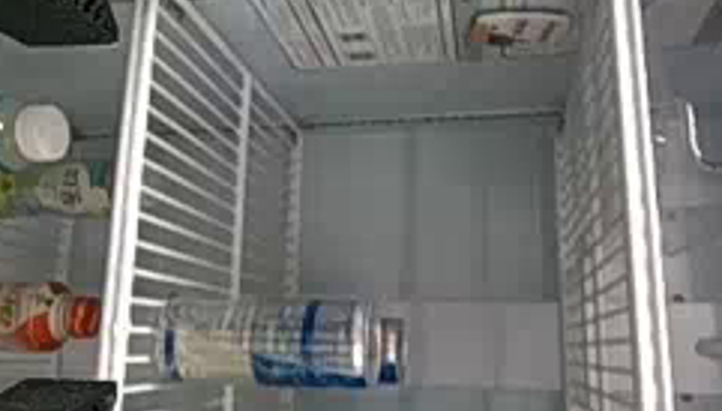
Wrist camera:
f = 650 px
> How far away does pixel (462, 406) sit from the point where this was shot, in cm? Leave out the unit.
64.4
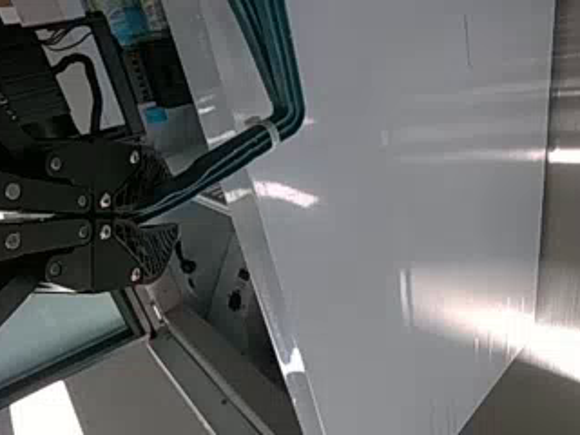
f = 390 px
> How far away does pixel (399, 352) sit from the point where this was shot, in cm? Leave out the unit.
39.4
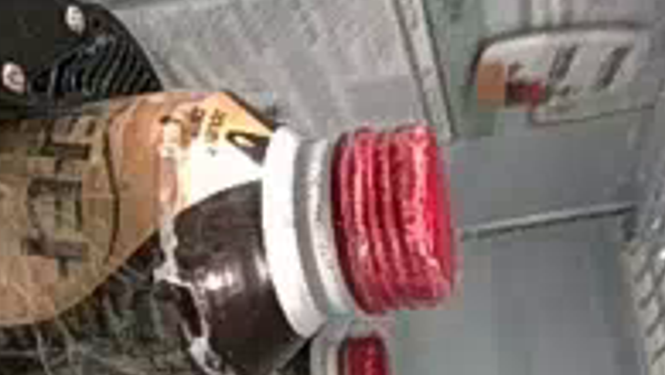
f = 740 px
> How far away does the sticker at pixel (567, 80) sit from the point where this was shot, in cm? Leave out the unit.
30.2
